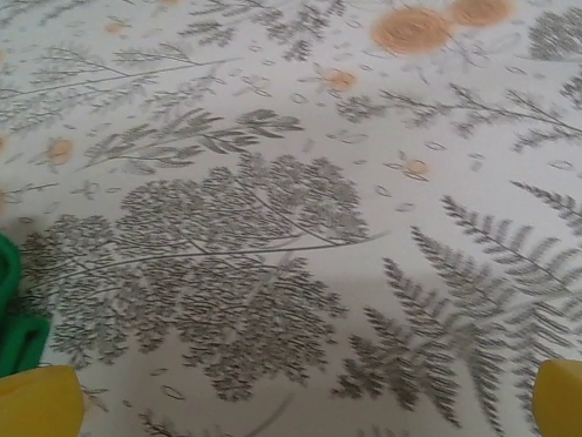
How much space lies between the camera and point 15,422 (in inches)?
2.99

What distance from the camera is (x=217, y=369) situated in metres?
0.16

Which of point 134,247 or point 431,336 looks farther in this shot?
point 134,247

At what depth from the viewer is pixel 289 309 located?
17.0 cm

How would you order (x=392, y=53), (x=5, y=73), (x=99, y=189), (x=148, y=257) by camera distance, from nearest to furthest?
(x=148, y=257), (x=99, y=189), (x=392, y=53), (x=5, y=73)

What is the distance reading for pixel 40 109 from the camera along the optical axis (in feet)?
0.82

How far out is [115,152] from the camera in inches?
8.89

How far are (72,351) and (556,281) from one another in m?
0.18

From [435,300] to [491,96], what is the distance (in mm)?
107

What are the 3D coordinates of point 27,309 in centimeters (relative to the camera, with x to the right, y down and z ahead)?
(-10.6, 3.7, 18.4)

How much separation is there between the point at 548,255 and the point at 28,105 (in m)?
0.27

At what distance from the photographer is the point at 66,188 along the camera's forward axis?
0.712ft

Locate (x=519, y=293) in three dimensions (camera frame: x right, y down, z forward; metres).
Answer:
(0.081, 0.027, 0.161)

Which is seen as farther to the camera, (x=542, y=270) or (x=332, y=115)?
(x=332, y=115)

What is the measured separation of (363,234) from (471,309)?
0.05m

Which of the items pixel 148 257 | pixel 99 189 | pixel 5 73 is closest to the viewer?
pixel 148 257

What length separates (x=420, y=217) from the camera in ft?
0.60

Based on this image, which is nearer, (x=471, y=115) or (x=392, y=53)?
(x=471, y=115)

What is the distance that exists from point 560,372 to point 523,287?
0.08 m

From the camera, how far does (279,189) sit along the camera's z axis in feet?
0.65

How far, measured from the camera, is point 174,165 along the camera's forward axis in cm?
21.6

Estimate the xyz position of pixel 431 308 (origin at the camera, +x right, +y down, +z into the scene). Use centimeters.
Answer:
(5.0, 3.2, 16.2)

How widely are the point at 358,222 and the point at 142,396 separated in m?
0.10
